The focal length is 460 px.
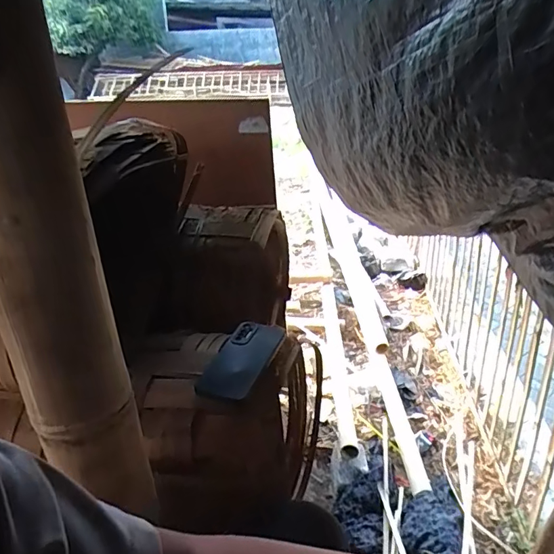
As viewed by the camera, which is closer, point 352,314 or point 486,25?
point 486,25

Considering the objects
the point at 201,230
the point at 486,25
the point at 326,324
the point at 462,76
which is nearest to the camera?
the point at 486,25

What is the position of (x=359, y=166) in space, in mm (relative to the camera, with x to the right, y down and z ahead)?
(224, -299, 1246)

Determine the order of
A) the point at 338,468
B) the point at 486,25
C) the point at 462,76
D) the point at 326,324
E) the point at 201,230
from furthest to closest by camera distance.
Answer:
the point at 326,324
the point at 338,468
the point at 201,230
the point at 462,76
the point at 486,25

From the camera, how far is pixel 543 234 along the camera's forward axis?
41.29 inches

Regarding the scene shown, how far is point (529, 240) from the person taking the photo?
3.625 ft

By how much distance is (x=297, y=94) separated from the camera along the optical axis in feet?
4.856

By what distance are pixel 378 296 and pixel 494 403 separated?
1.017m

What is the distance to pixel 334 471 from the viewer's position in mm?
1574

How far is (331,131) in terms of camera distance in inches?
52.39

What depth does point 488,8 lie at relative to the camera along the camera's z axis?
0.644 meters

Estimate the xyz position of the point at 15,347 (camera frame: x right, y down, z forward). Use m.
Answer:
(-0.192, 0.052, 0.338)

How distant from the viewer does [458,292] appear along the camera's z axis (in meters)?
2.442

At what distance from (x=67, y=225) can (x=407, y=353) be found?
224.1cm

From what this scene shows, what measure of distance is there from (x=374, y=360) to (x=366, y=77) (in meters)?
1.494

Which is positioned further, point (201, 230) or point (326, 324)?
point (326, 324)

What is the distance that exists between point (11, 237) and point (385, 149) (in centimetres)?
94.2

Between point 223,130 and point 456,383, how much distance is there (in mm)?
1595

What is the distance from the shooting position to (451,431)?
6.022 ft

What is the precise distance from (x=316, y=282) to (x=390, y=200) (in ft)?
5.308

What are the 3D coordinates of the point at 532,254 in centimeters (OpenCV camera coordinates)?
(61.7, -5.5, 111.2)

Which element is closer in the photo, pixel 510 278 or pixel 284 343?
pixel 284 343

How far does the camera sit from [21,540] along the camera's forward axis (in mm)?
233
